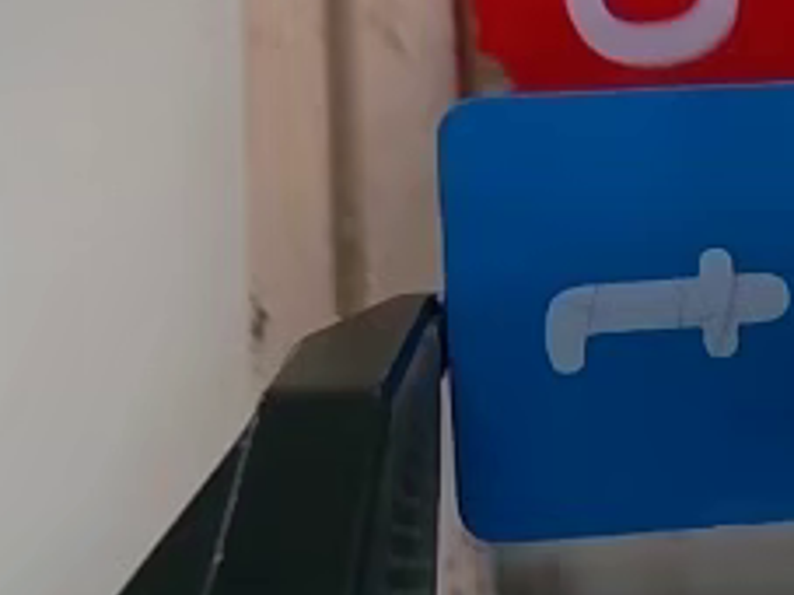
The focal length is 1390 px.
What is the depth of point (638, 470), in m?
0.096
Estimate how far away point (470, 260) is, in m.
0.097
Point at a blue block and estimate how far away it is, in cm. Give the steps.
Pixel: (690, 393)
Edge pixels: (651, 91), (677, 531)
Apparent size = sqrt((677 - 651)^2 + (531 - 91)^2) = 441 px
Physical size ≈ 3.1 cm
Depth = focal length * physical size / apparent size = 1390 * 3.1 / 441 = 9.8 cm
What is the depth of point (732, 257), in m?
0.096
